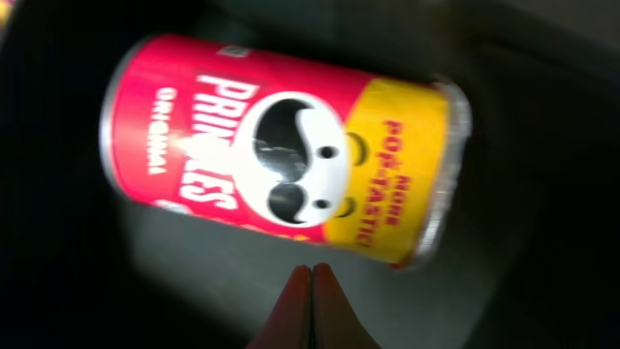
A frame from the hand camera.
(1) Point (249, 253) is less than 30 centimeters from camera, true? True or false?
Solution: true
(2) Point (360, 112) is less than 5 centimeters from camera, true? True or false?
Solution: false
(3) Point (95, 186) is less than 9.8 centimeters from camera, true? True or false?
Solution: false
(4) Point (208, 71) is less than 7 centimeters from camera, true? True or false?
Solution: false
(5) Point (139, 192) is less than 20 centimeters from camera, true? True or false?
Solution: true
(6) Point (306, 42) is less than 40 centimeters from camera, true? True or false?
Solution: true
